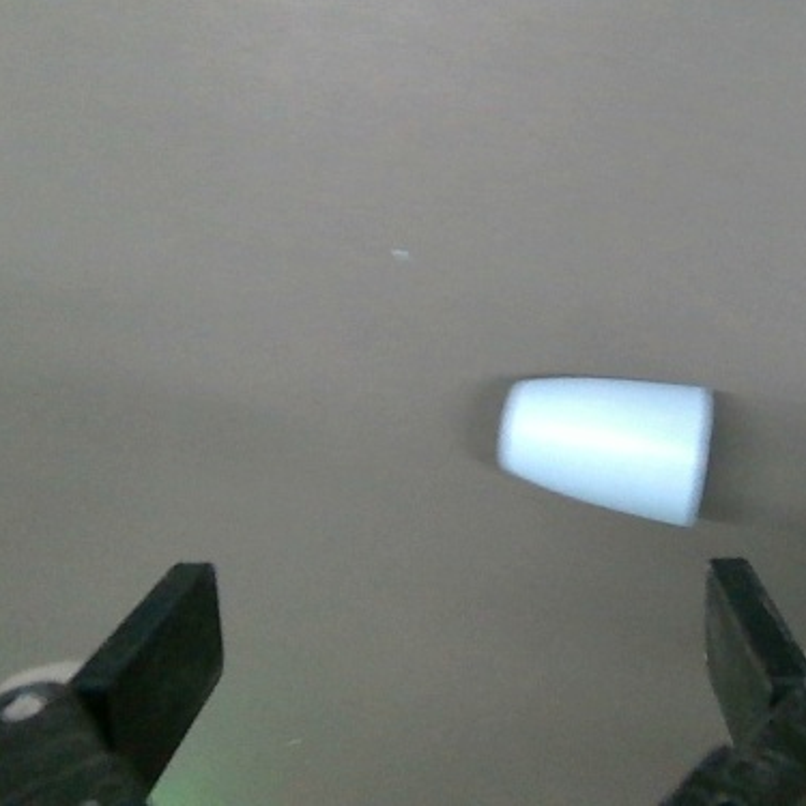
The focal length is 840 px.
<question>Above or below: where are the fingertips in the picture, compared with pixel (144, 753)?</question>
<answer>above</answer>
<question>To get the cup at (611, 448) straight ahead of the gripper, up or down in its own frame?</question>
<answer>down</answer>
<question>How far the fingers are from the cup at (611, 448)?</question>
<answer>28.5 centimetres</answer>
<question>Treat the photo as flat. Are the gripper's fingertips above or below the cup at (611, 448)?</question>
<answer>below</answer>
